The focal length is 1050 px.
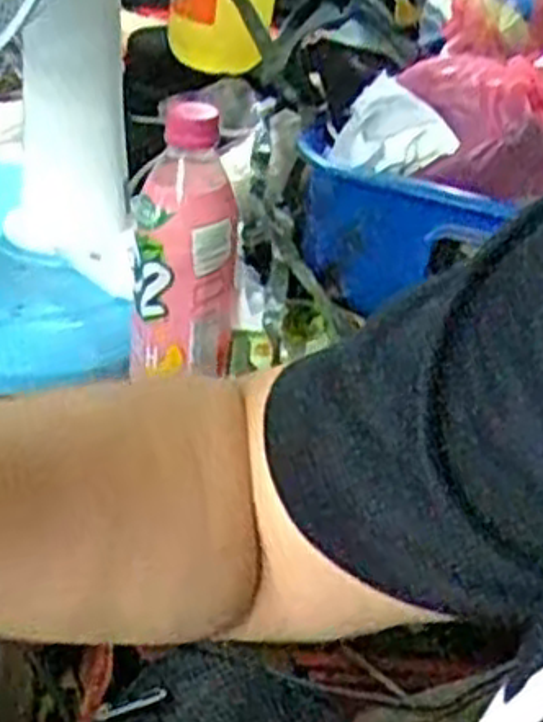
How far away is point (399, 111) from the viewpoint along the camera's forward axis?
695 millimetres

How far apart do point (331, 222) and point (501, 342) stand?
43.1cm

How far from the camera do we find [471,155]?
68.7 centimetres

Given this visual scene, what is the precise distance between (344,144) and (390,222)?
0.061 m

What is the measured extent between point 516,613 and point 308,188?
18.08 inches

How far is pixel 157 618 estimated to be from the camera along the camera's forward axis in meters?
0.326

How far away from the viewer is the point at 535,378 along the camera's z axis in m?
0.269

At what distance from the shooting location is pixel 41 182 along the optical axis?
2.455 feet

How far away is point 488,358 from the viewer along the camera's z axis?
0.915ft

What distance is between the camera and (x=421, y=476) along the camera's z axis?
0.304 m

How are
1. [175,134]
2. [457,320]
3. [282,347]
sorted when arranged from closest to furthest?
[457,320]
[175,134]
[282,347]

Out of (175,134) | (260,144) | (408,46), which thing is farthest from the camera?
(408,46)

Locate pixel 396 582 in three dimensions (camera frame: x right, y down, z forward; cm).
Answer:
(3.7, 6.6, 31.8)

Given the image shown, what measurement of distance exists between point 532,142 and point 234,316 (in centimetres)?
22.3

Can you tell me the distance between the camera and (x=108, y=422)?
322 mm

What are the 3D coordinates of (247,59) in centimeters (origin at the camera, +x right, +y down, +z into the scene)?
(-2.0, -25.6, 89.0)

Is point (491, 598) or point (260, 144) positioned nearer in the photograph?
point (491, 598)

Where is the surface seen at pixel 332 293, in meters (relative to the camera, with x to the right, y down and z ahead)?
(0.039, -0.044, 0.675)

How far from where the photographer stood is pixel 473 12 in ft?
2.941

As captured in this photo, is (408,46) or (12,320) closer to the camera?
(12,320)

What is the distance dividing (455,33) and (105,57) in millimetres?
353

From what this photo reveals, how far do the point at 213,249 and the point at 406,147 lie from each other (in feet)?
0.573

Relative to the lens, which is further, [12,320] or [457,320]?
[12,320]
